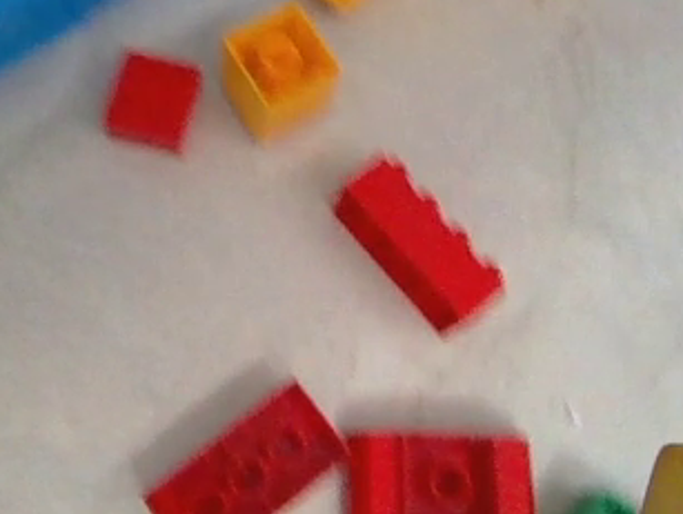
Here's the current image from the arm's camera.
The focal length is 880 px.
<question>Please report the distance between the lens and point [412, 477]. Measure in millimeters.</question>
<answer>303</answer>
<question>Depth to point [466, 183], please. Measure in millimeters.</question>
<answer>353</answer>
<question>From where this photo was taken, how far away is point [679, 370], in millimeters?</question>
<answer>346</answer>
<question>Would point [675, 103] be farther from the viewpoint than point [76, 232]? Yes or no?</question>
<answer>yes</answer>
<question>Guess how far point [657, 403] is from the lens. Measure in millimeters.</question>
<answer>342</answer>
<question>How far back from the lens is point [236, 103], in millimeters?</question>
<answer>334</answer>
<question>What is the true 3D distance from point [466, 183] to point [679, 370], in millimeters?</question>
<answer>101</answer>
